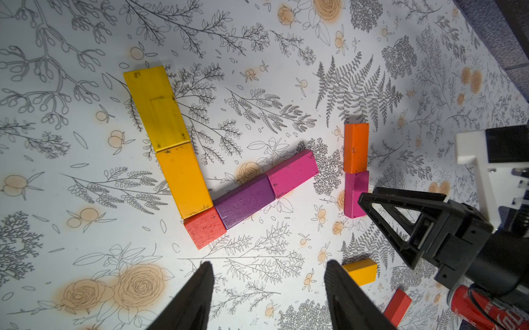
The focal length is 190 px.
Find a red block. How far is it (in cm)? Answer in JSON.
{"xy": [205, 229], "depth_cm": 17.8}
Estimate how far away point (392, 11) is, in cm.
25.0
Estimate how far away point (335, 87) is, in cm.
23.1
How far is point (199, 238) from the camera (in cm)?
17.7
